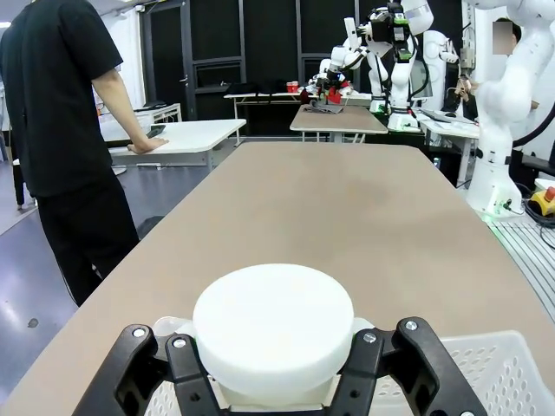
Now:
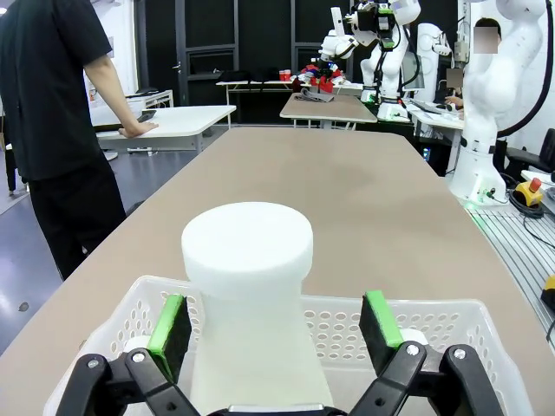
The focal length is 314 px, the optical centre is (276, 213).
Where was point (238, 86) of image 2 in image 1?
[246, 98]
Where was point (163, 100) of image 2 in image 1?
[171, 114]
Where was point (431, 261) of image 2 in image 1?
[458, 283]
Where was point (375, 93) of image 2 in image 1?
[384, 103]
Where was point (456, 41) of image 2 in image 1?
[462, 47]
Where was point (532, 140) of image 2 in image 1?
[541, 144]
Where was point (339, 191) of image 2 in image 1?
[359, 211]
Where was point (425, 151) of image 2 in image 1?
[435, 160]
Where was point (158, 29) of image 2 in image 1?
[164, 43]
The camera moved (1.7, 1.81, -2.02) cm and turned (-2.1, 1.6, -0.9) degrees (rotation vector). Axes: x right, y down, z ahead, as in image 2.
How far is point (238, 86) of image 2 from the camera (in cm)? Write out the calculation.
Match in image 1: (246, 98)
Lens distortion: too large to triangulate
Estimated depth ≈ 433.1 cm
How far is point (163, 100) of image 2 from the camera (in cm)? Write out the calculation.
Match in image 1: (171, 114)
Lens distortion: too large to triangulate
Estimated depth ≈ 397.4 cm
